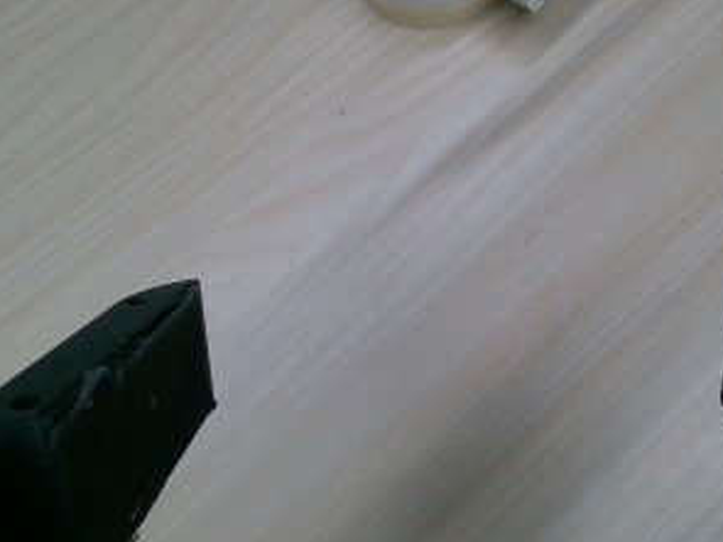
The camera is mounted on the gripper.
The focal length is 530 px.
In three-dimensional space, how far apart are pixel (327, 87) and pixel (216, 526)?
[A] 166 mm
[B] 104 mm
A
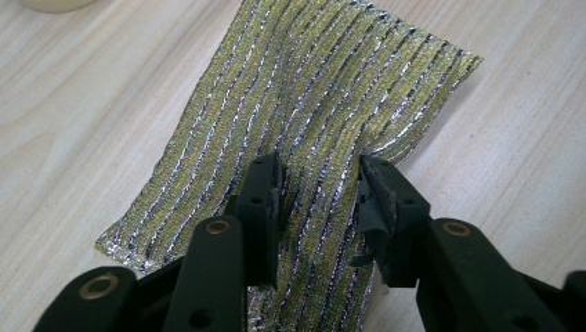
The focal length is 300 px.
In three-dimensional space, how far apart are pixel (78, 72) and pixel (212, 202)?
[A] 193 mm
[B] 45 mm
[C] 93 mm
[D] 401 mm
C
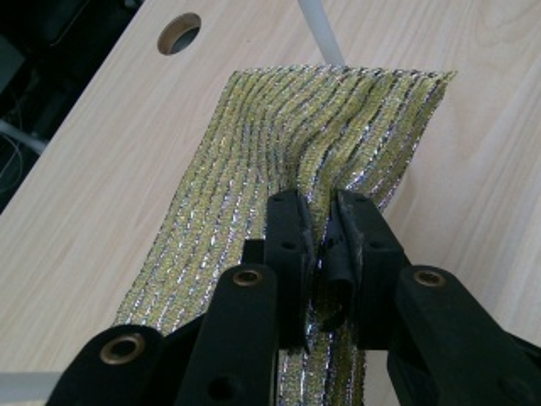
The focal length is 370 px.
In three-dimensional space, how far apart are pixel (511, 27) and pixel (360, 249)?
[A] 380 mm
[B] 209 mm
B
